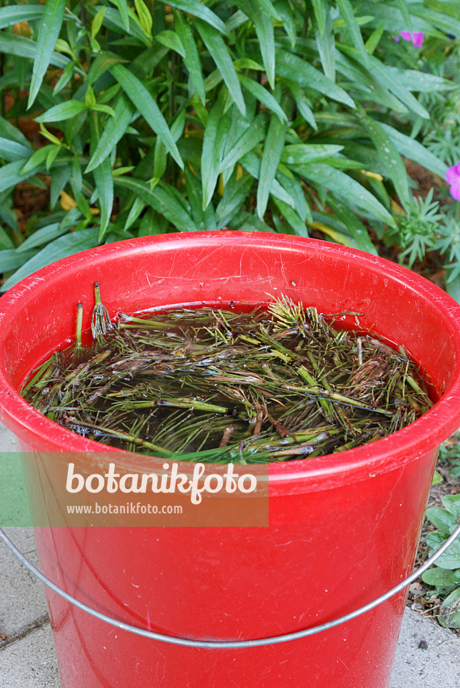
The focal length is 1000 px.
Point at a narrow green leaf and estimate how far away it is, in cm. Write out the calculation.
Location: (102, 179)
Edges: (95, 113), (103, 238)
Apparent size = sqrt((103 - 95)^2 + (238 - 113)^2) = 125 px
Physical size: about 9.0 cm
Depth = focal length * physical size / apparent size = 1000 * 9.0 / 125 = 72.0 cm
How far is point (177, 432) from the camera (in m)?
0.471
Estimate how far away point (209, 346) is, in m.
0.537
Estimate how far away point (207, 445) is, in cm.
46.4
